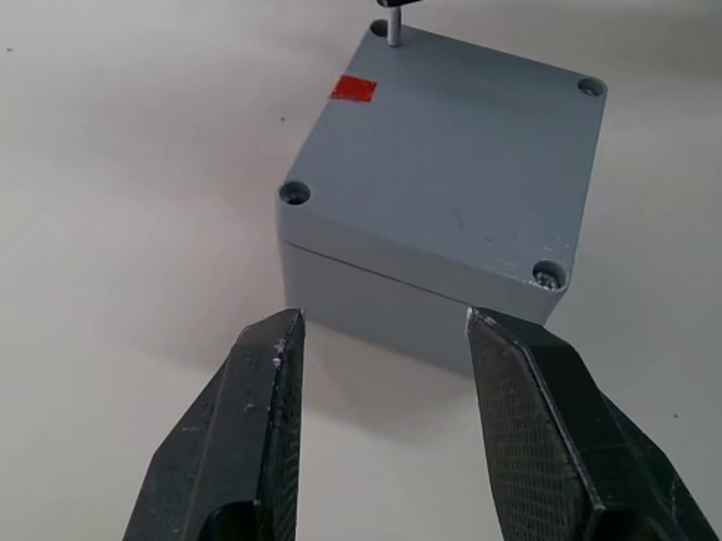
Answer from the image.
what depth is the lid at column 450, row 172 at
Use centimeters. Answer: 15.1 centimeters.
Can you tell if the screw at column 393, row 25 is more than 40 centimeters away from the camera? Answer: Nope.
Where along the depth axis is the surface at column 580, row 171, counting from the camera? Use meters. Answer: 0.155 meters.
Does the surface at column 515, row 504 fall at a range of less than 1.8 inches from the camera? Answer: Nope.
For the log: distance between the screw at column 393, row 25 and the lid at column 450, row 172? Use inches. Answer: 2.1 inches.
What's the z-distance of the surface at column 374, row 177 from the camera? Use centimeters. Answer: 14.8 centimeters.
